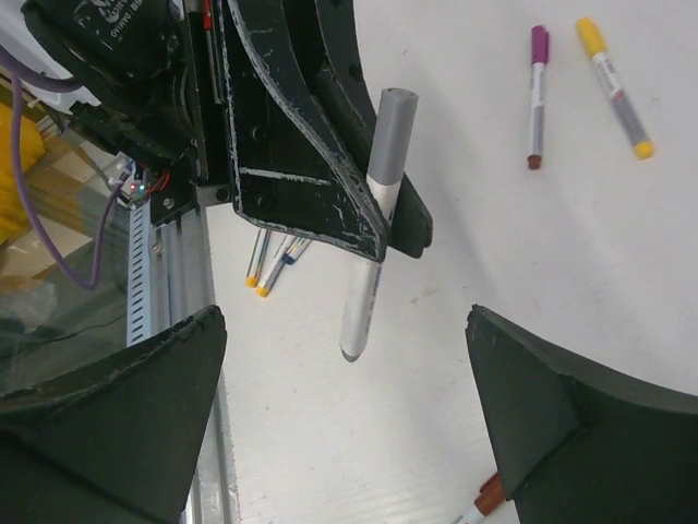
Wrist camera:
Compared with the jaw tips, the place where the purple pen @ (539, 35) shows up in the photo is higher.
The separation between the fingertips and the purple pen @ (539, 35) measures 346 millimetres.
